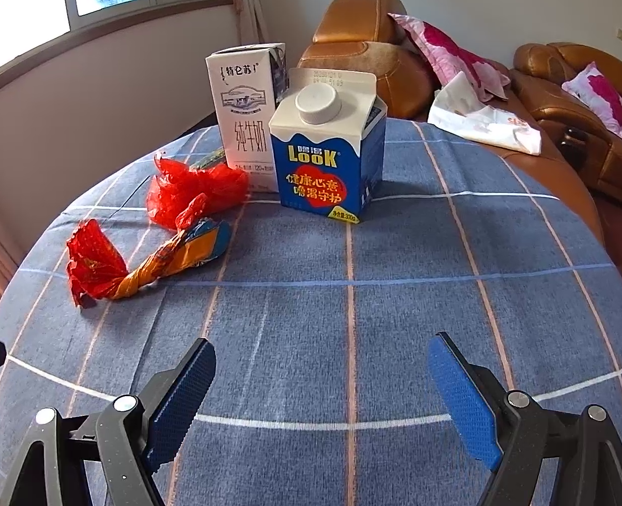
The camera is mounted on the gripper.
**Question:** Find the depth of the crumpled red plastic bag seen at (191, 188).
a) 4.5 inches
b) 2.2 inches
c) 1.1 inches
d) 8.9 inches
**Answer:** d)

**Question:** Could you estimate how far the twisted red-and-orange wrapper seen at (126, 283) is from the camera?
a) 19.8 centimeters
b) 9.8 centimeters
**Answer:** a)

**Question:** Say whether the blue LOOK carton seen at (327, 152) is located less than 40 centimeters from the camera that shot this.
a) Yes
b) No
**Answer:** a)

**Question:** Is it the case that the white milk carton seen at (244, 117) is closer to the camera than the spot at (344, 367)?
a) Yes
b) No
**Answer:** b)

